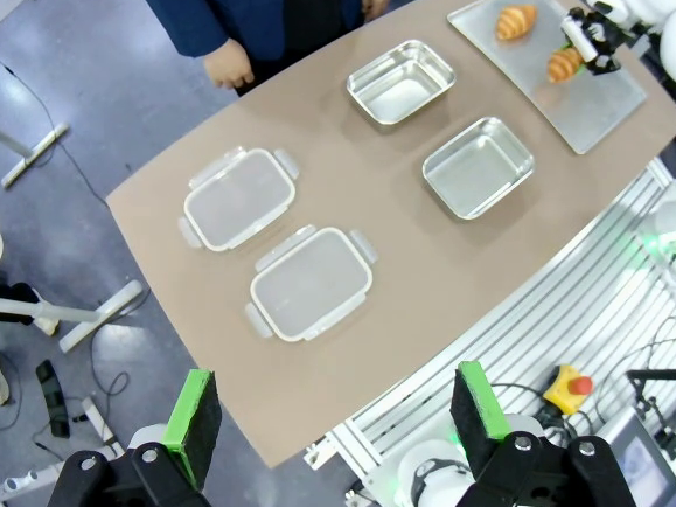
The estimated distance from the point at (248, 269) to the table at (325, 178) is 208 millimetres.
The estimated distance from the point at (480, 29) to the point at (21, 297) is 1934 millimetres.
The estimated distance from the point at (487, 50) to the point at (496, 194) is 340 millimetres.
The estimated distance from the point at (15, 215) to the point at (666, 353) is 2673 millimetres.
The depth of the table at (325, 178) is 740 millimetres.
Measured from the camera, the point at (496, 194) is 694 millimetres away.
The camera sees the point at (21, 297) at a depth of 1472 millimetres.
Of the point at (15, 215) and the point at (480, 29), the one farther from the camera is the point at (15, 215).
